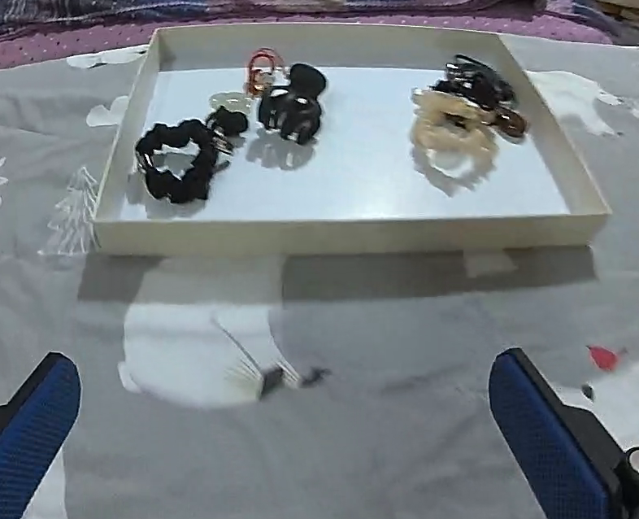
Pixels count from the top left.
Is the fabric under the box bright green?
No, it's grey with a print.
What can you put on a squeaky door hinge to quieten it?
A little lubricating oil.
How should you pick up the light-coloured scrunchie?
Pinch its soft fabric gently and lift slowly, so you don't drag along the items touching it.
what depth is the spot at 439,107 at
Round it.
~15 inches
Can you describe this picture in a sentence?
A shallow, pale box holding hair clips, scrunchies and other small hair accessories sits on grey printed fabric, with two blue-and-black gripper fingers in the foreground.
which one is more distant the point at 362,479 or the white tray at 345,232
The white tray
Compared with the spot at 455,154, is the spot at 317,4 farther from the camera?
Yep
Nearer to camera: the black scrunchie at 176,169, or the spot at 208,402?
The spot at 208,402
